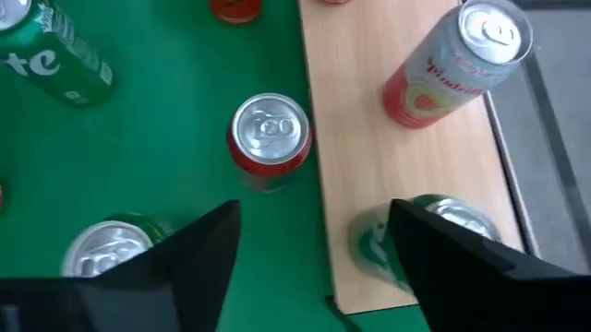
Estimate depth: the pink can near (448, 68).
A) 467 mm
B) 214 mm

B

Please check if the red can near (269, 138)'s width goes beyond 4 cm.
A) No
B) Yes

B

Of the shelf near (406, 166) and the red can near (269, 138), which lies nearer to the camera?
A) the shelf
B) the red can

B

